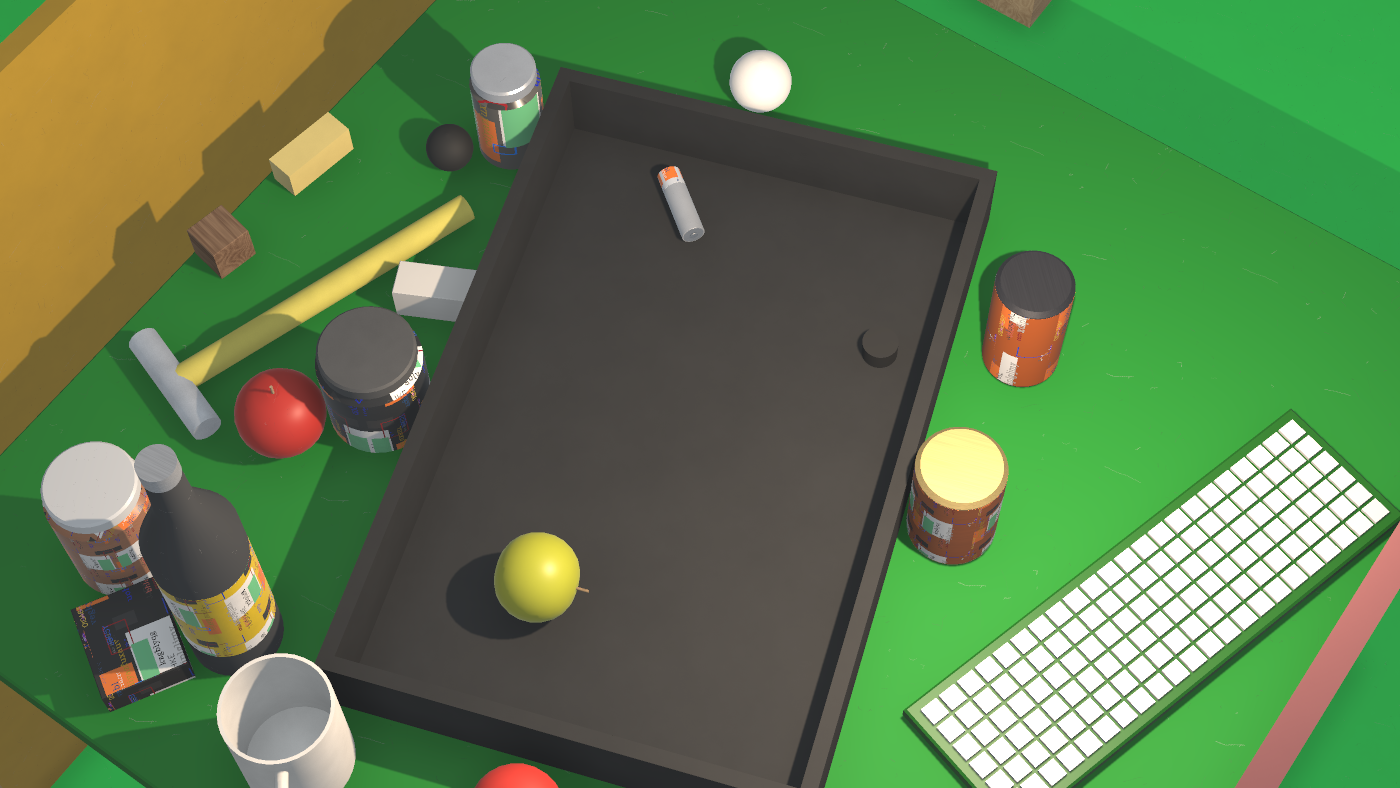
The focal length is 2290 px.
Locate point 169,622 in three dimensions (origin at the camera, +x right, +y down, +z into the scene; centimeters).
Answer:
(-42.6, 18.3, 183.6)

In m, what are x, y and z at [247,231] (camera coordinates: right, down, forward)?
(-0.397, -0.143, 2.008)

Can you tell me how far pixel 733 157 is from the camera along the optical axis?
2063mm

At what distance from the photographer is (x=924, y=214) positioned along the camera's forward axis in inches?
80.66

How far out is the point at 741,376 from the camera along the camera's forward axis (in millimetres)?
1970

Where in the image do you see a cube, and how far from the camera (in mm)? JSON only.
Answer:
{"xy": [221, 241], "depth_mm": 2002}

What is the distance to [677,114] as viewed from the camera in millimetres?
2031

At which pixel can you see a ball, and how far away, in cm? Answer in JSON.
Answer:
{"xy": [760, 81], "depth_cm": 206.3}

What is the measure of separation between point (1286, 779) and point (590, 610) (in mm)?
1030

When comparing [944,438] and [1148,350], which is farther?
[1148,350]

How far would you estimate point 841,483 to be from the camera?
1.92 m

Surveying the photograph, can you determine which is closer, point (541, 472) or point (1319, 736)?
point (541, 472)

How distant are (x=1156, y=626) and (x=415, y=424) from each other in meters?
0.62

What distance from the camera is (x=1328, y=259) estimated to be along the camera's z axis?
202.4 centimetres

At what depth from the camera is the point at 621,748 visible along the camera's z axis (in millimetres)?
1732

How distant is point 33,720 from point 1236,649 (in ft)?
4.26

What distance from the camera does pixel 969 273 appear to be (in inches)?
77.14

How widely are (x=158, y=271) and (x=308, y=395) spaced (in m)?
0.36
